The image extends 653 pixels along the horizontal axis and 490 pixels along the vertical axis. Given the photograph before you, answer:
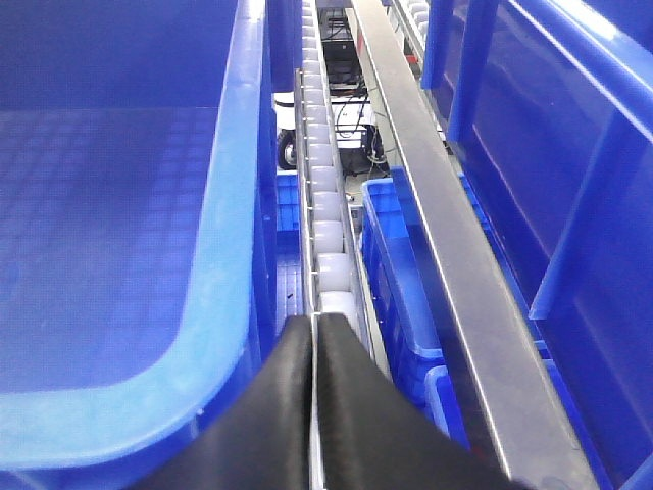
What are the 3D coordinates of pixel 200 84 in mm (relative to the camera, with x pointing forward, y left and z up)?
(454, 103, 125)

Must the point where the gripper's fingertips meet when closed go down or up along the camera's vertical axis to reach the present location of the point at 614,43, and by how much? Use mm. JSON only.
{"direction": "up", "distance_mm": 103}

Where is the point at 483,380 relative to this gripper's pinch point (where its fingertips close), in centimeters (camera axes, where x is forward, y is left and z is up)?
(13.6, -8.5, -5.0)

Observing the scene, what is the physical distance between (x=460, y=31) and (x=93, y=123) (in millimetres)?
329

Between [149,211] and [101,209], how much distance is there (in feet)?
0.12

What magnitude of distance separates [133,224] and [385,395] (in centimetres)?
32.2

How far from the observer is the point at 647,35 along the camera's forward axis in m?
0.51

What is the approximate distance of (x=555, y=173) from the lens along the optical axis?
0.28 meters

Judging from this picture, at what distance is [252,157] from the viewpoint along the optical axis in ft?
0.54

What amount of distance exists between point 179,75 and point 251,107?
0.939 feet

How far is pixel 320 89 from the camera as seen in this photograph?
0.57 metres

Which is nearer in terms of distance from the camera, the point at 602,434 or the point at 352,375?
the point at 352,375

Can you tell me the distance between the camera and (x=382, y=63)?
539 mm

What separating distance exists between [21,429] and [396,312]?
28.81 inches

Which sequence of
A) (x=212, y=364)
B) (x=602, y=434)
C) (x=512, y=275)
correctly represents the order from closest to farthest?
(x=212, y=364), (x=602, y=434), (x=512, y=275)

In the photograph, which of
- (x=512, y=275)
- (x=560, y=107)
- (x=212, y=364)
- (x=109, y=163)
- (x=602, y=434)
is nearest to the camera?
(x=212, y=364)

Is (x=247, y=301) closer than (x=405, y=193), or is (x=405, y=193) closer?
(x=247, y=301)

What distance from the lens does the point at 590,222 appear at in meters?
0.24

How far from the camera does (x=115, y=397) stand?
0.10 meters

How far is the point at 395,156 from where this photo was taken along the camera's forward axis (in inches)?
16.79

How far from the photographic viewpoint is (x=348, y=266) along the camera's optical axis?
366 mm

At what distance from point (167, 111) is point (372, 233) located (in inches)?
21.49

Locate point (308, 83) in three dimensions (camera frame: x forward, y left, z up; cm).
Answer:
(57.9, 0.7, 16.0)

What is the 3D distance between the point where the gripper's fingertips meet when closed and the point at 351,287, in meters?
0.23

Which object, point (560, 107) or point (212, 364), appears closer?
point (212, 364)

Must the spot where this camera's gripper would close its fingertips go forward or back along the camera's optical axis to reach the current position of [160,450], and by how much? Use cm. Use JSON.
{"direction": "back", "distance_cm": 1.8}

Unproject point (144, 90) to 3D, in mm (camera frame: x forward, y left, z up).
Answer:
(454, 153, 119)
